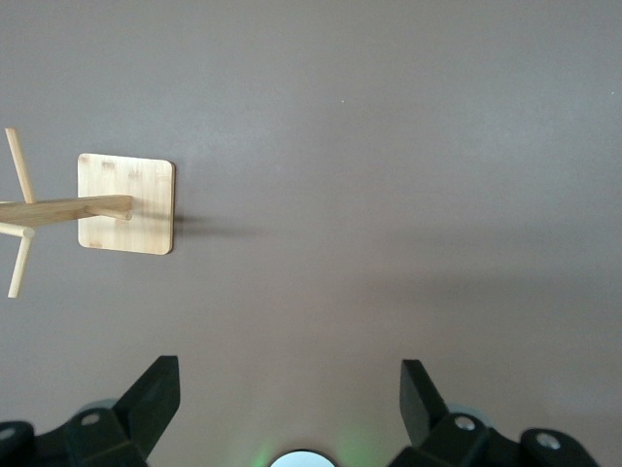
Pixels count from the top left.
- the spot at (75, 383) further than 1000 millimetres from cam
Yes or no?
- no
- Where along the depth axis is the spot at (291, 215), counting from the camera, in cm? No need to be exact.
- 64 centimetres
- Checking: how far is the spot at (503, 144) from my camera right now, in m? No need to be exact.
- 0.62 metres
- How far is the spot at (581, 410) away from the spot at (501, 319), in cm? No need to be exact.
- 23 centimetres
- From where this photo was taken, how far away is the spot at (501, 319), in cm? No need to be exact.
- 66 centimetres
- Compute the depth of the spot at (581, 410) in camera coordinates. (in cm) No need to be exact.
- 68 centimetres
